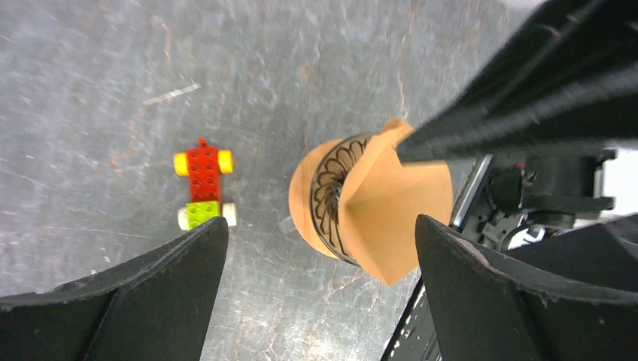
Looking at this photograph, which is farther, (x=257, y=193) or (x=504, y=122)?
(x=257, y=193)

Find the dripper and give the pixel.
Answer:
(302,201)

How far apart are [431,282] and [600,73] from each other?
0.280 feet

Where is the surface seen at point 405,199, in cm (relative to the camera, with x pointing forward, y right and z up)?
(28.0, 7.0, -1.6)

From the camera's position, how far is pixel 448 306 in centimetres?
11.0

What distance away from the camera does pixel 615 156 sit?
29.8cm

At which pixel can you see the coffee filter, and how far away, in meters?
(399, 207), 0.282 meters

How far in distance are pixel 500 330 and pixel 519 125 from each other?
0.055 metres

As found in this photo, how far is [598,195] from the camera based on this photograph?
0.986 feet

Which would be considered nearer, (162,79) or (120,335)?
(120,335)

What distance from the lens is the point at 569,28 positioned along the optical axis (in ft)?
0.312

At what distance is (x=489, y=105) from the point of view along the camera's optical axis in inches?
4.45

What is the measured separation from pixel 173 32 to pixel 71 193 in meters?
0.229

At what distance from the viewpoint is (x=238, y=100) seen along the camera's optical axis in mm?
412

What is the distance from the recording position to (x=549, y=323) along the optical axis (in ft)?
0.197

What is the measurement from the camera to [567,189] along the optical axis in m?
0.313

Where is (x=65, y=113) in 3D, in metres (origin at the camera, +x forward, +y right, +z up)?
(0.380, -0.305, 0.081)

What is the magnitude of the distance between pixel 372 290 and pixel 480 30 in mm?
405

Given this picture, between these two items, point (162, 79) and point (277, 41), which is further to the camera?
point (277, 41)
